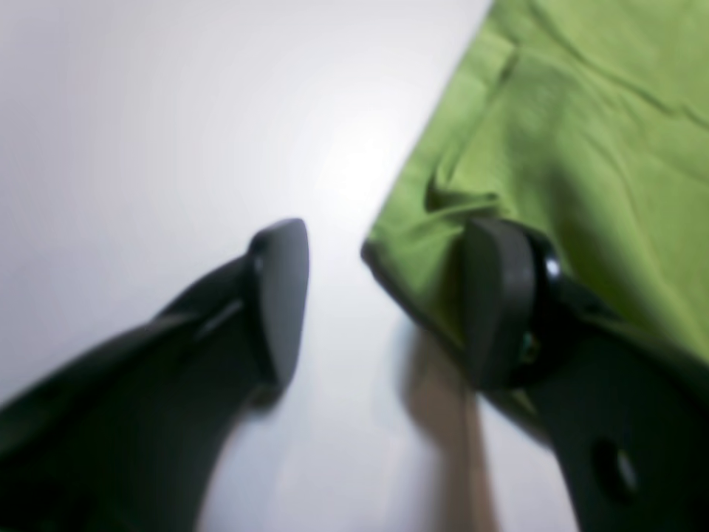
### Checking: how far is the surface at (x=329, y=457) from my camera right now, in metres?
0.105 m

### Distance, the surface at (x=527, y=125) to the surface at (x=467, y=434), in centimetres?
9.6 cm

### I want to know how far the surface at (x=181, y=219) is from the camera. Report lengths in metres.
0.112 m

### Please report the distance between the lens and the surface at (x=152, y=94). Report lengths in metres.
0.114 m

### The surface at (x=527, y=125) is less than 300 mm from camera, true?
yes

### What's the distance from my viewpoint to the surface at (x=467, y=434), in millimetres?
110 mm

